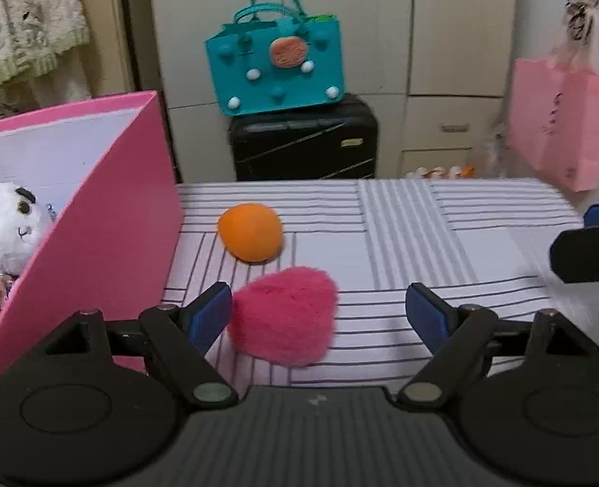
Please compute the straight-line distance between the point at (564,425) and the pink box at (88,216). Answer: around 7in
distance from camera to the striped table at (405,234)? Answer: around 11in
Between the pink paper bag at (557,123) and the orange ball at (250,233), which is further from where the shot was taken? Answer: the pink paper bag
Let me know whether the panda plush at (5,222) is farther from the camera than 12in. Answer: no
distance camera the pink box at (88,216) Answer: around 6in
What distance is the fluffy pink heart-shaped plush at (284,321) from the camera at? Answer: around 7in
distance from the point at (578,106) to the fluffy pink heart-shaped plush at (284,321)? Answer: around 31in
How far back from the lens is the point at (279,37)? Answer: around 27in
